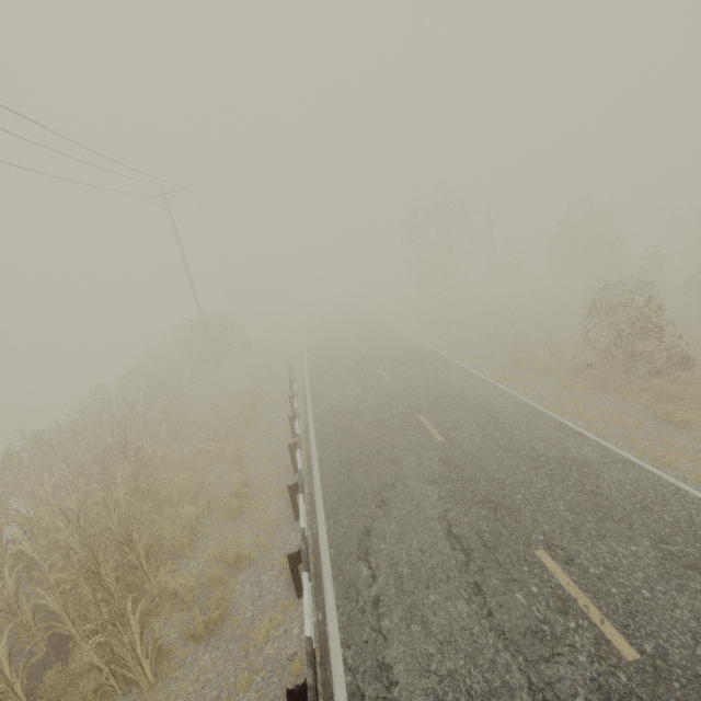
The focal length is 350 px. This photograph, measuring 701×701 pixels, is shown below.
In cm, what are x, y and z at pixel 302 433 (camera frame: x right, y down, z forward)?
(-169, 294, 1246)

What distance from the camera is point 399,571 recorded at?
6.14 metres

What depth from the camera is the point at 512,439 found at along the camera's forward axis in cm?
947

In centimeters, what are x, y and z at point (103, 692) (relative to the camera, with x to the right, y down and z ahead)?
(-372, 516, 529)

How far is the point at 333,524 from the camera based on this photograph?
761cm

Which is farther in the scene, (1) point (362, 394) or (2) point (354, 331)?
(2) point (354, 331)

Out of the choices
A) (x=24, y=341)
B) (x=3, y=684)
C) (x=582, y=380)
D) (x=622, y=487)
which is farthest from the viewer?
(x=24, y=341)

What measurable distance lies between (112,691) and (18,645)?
291 centimetres

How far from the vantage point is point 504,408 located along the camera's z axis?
1139 cm

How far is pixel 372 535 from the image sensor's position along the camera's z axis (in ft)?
23.2

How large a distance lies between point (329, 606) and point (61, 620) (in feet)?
16.2

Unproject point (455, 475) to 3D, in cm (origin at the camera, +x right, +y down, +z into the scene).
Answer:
(249, 298, 834)

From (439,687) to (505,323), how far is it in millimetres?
21589

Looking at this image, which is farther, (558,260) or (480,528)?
(558,260)

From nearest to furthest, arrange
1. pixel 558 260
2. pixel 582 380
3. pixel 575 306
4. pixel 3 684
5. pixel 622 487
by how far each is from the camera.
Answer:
pixel 3 684 < pixel 622 487 < pixel 582 380 < pixel 575 306 < pixel 558 260

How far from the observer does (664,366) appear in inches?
464

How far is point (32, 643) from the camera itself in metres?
5.66

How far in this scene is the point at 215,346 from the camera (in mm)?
23953

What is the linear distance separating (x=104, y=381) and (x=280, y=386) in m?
19.3

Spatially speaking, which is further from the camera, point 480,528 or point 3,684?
point 480,528

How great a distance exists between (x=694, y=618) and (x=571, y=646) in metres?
1.73
